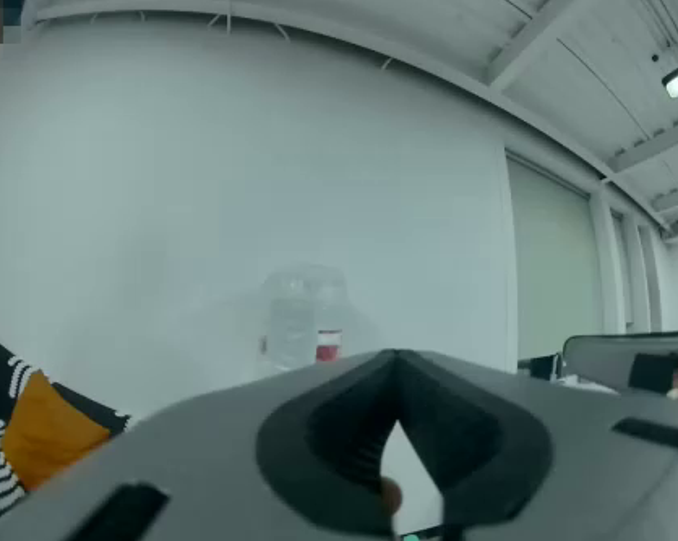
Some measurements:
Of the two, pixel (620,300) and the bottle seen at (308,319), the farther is pixel (620,300).
